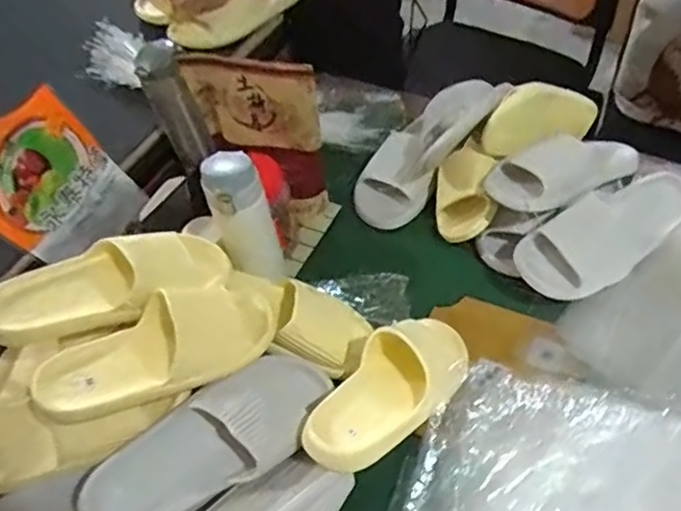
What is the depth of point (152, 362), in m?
0.625
